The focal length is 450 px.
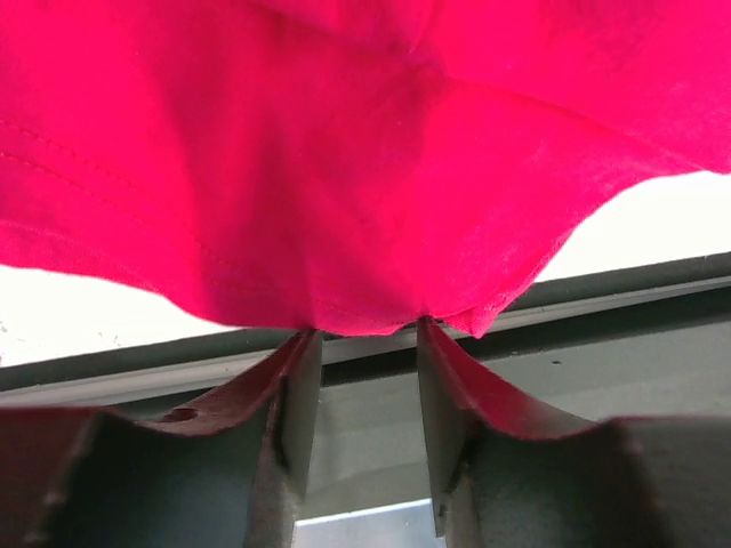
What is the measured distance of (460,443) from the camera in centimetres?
7.4

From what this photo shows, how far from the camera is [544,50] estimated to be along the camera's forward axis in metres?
0.083

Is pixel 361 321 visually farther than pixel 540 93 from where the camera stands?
Yes

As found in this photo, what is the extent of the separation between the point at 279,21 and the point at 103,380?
129 mm

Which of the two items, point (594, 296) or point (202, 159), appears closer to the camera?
point (202, 159)

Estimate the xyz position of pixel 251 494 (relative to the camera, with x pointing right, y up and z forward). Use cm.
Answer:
(-1.7, -3.2, 6.4)

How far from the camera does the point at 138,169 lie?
9.3 cm

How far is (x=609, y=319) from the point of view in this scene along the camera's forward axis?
0.162 meters

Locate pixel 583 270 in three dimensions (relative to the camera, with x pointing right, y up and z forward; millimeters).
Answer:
(67, 2, 140)

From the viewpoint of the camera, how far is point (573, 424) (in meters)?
0.066

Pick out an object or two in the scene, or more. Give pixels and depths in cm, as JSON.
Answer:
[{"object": "red cloth", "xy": [342, 171], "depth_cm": 9.8}]

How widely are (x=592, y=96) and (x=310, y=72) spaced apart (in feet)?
0.188

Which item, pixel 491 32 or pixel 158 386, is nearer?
pixel 491 32

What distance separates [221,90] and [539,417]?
79 mm

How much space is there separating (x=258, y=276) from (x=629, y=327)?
0.451 ft

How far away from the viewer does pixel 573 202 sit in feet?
0.363

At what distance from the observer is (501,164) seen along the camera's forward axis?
9.9 cm

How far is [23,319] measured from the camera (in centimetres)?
12.2
